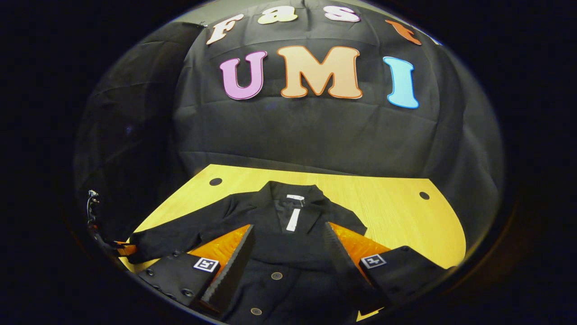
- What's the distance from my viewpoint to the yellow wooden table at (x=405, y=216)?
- 33.1 cm
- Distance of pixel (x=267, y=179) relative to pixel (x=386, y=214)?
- 44.5 cm
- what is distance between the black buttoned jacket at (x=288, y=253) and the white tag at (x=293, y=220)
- 11.5 cm
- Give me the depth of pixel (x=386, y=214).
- 36.1 cm
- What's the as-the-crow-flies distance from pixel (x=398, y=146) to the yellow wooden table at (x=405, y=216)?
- 38.2 cm
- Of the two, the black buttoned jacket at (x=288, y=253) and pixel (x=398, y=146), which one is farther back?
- pixel (x=398, y=146)
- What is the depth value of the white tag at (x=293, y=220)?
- 37.1 cm
